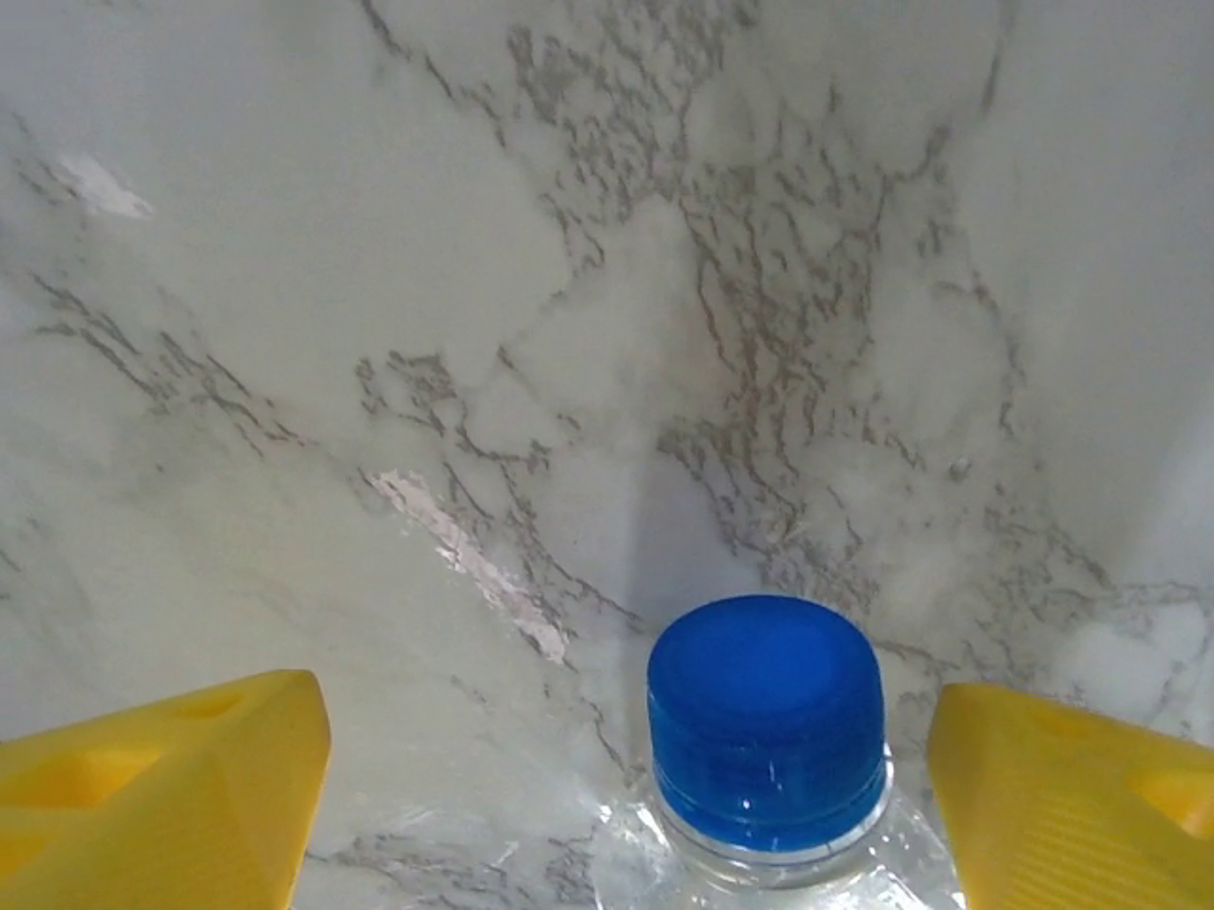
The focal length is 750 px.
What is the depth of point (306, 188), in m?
0.08
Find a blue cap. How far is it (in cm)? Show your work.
Location: (765, 683)
Edges: (760, 595), (773, 851)
Size in pixels = √((773 - 760)² + (851 - 595)²) = 256 px
Actual size ≈ 3.1 cm
Depth = focal length · actual size / size in pixels = 750 · 3.1 / 256 = 9.1 cm
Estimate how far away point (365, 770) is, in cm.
12.1
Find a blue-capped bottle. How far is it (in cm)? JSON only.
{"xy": [769, 806], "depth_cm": 8.6}
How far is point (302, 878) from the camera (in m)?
0.13
